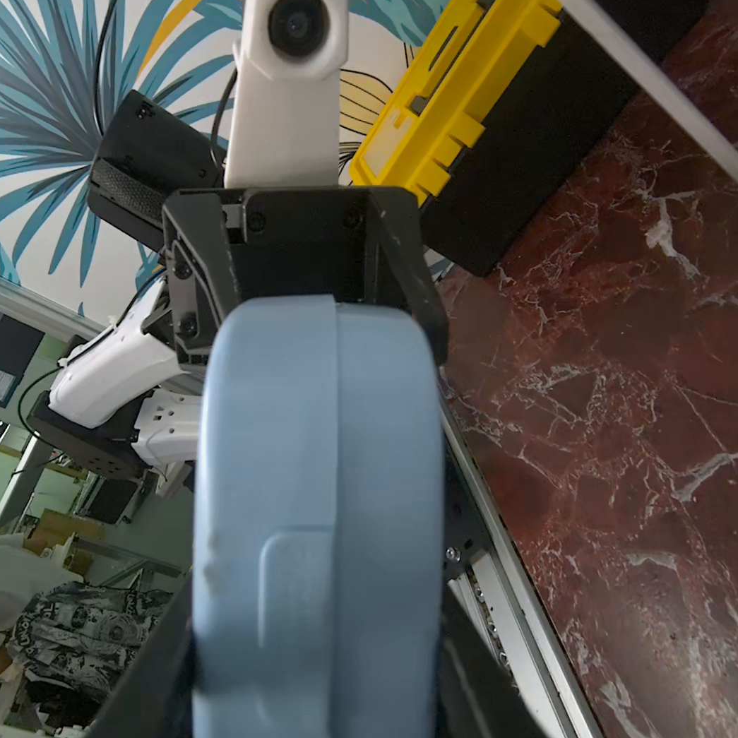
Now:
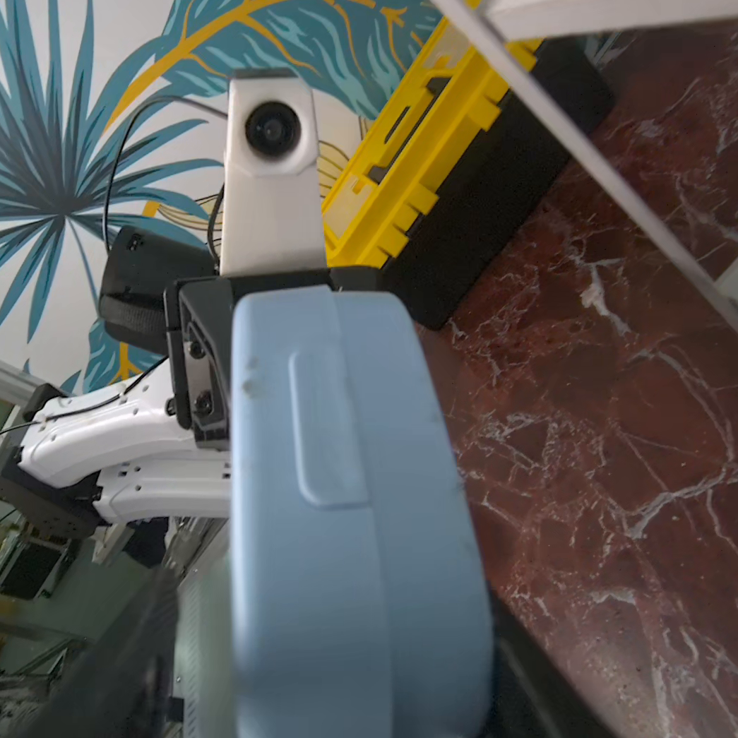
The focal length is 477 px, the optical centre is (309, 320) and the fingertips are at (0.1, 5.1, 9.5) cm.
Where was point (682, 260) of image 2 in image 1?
out of view
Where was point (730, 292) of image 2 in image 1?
out of view
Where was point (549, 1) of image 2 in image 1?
out of view
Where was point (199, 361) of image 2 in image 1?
[184, 281]
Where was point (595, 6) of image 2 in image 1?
out of view
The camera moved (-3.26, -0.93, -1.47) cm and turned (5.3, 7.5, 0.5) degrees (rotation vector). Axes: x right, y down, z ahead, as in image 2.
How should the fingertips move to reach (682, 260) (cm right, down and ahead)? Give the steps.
Match in image 1: out of view, so can't triangulate
Depth by eye ≈ 20.2 cm
Right of the camera ≈ 15.9 cm
Down from the camera ≈ -2.3 cm
From the fingertips = (right, down, depth) − fingertips = (15.9, -2.3, 20.2) − (0.1, 5.1, 9.5) = (15.8, -7.4, 10.7) cm
Is that point where the fingertips would close? no
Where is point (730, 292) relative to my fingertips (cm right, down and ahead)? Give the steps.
Match in image 1: out of view, so can't triangulate
Depth by eye ≈ 21.5 cm
Right of the camera = (x − centre x) × depth ÷ focal length = (730 − 309) × 21.5 ÷ 477 = 19.0 cm
Down from the camera = (y − centre y) × depth ÷ focal length = (292 − 320) × 21.5 ÷ 477 = -1.3 cm
From the fingertips = (right, down, depth) − fingertips = (19.0, -1.3, 21.5) − (0.1, 5.1, 9.5) = (18.9, -6.4, 12.0) cm
Is that point where the fingertips would close? no
